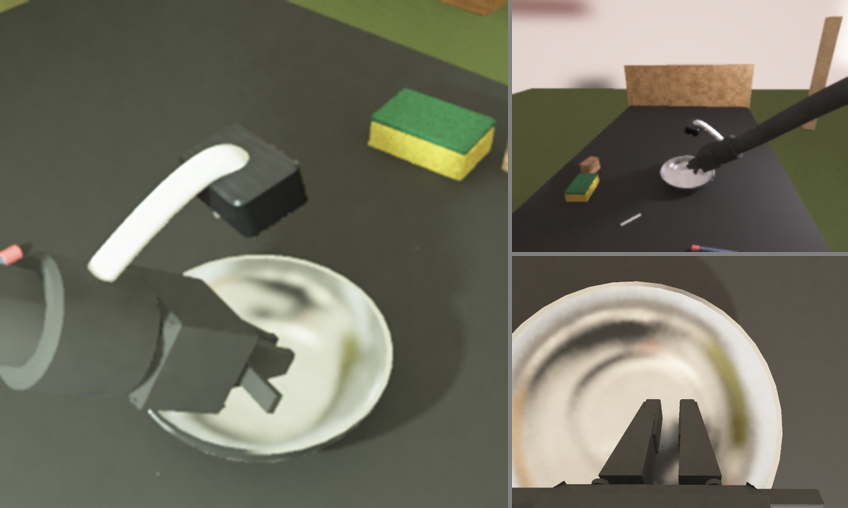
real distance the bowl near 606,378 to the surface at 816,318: 177 mm
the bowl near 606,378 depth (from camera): 164 mm
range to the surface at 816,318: 194 mm
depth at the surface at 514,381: 134 mm
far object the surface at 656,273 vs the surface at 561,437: the surface at 656,273
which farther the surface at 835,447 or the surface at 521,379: the surface at 835,447
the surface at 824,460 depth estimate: 165 mm
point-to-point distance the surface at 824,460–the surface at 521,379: 208 mm
